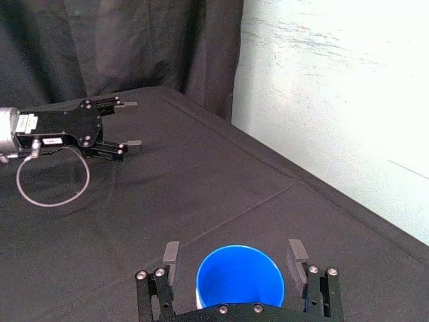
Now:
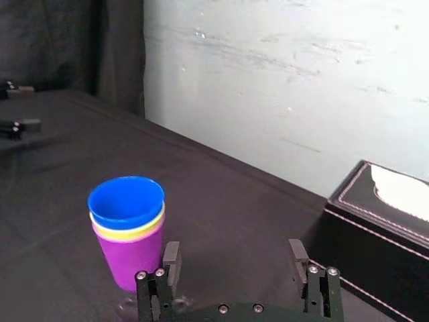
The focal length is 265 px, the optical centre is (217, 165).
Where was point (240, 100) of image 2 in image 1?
[343, 110]
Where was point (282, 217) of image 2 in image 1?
[407, 292]
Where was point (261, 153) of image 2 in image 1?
[360, 172]
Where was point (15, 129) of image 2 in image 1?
[120, 151]
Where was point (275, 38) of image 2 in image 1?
[405, 39]
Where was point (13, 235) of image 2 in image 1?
[111, 261]
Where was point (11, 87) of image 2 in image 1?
[118, 102]
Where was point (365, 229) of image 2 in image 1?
out of view
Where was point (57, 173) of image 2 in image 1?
[151, 188]
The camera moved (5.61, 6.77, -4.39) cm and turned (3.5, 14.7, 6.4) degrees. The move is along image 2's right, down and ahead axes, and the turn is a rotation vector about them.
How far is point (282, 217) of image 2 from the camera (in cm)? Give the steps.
Same point in image 1: (407, 292)
Lens distortion: small
With the camera's turn undone = (407, 292) rotated by (-3.5, -14.7, -6.4) degrees = (334, 277)
Parallax in y = 277 - 217 = 60 px
Pixels from centre = 277 - 165 = 112 px
Depth = (focal length * move down - pixels from centre * move ahead) / parallax = (265 * 6.77 - 112 * (-4.39)) / 60 = (1794.05 - (-491.68)) / 60 = 2285.73 / 60 = 38.1 cm
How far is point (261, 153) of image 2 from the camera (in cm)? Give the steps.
Same point in image 1: (360, 172)
Lens distortion: small
With the camera's turn undone = (360, 172) rotated by (-3.5, -14.7, -6.4) degrees = (282, 176)
Parallax in y = 176 - 153 = 23 px
Pixels from centre = 176 - 165 = 11 px
Depth = (focal length * move down - pixels from centre * move ahead) / parallax = (265 * 6.77 - 11 * (-4.39)) / 23 = (1794.05 - (-48.29)) / 23 = 1842.34 / 23 = 80.1 cm
